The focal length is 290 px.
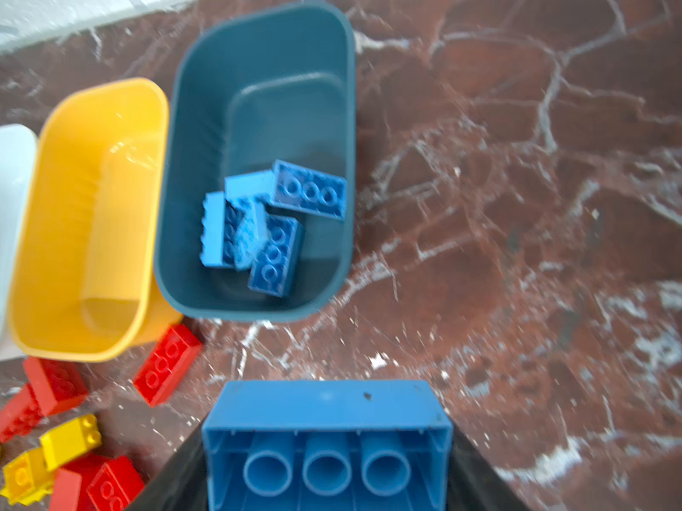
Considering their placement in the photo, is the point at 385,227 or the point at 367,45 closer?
the point at 385,227

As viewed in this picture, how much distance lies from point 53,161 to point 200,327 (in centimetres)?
23.2

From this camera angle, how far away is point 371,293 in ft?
0.828

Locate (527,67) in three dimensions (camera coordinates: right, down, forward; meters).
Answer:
(0.159, -0.151, 0.259)

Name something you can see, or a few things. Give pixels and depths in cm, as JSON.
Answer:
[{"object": "blue brick", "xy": [323, 411], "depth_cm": 8.9}, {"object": "teal tub", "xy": [278, 58], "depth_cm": 27.9}]

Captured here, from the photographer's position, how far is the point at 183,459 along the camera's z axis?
0.067m

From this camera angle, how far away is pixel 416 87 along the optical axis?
27.7cm

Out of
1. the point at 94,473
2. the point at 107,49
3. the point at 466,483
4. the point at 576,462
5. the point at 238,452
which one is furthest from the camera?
the point at 107,49

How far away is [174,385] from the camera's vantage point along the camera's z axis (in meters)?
0.265

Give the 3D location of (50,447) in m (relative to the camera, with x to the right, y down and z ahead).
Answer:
(-0.279, 0.173, 0.257)

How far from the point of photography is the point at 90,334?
287 mm

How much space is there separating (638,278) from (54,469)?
517 millimetres

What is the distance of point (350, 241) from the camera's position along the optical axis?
19.5 cm

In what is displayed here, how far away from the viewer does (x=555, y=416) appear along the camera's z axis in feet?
0.699

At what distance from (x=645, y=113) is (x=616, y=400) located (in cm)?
20.0

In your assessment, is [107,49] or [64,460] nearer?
[64,460]

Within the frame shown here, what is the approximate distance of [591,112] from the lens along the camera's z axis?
24.3 centimetres

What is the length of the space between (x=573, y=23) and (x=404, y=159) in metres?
0.173
